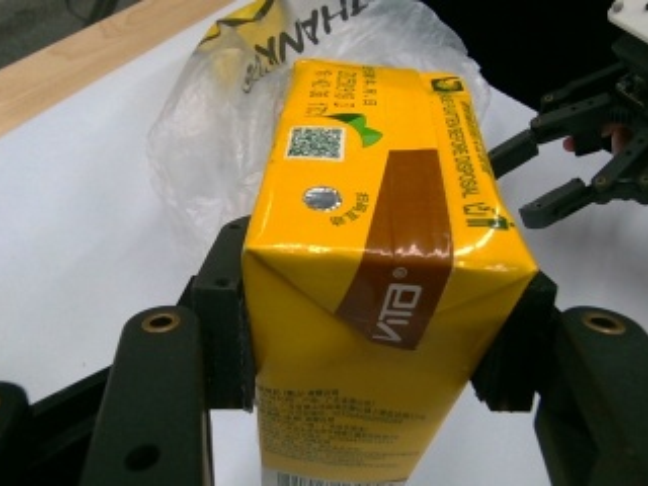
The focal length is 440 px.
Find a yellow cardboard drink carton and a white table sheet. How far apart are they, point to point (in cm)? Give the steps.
Yellow cardboard drink carton: at (389, 268), depth ≈ 6.7 cm
White table sheet: at (25, 258), depth ≈ 26.1 cm
Difference across the image ≈ 18.2 cm
Depth difference = 26.1 - 6.7 = 19.4 cm
Straight-line distance = √(difference across the image² + depth difference²) = √(18.2² + 19.4²) = 26.6 cm
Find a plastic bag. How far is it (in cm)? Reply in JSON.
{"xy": [213, 128], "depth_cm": 24.2}
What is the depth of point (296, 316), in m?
0.075
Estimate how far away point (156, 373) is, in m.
0.061
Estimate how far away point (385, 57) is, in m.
0.394
